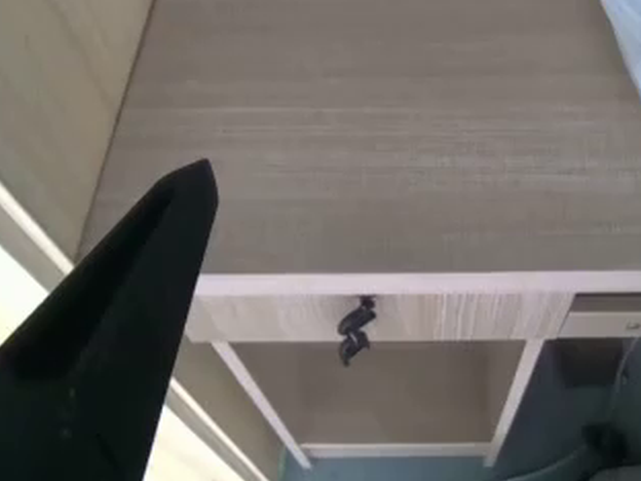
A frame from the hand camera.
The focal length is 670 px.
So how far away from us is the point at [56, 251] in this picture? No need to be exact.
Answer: ~0.41 m
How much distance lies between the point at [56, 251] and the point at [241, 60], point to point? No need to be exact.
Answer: ~0.19 m
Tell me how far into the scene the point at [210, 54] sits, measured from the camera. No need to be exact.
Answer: ~0.51 m
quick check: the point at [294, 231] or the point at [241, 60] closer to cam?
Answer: the point at [294, 231]
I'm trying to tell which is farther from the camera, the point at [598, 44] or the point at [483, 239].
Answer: the point at [598, 44]
